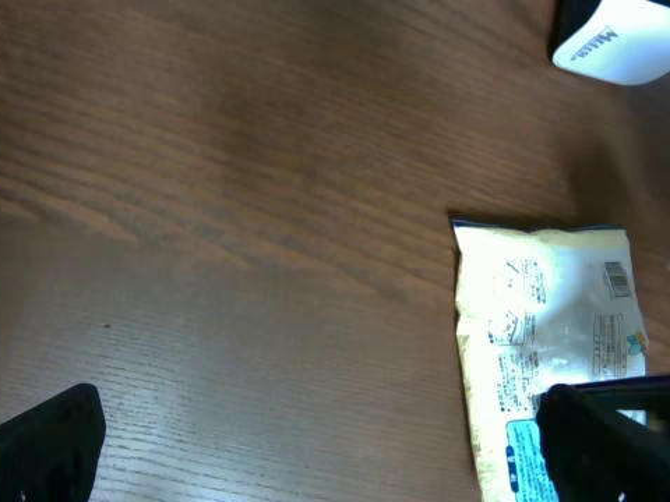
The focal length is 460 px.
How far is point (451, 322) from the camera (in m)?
0.325
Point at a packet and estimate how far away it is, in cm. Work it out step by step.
Location: (552, 329)
Endpoints: (462, 361), (643, 355)
Size in pixels = √((643 − 462)² + (361 − 355)²) = 181 px
True size ≈ 11.9 cm
Depth = focal length × true size ÷ size in pixels = 460 × 11.9 ÷ 181 = 30.2 cm
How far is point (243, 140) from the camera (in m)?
0.296
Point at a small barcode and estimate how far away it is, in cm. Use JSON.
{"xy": [616, 274], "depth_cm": 30.3}
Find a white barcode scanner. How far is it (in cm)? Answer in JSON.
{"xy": [626, 39], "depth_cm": 30.3}
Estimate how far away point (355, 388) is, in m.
0.310
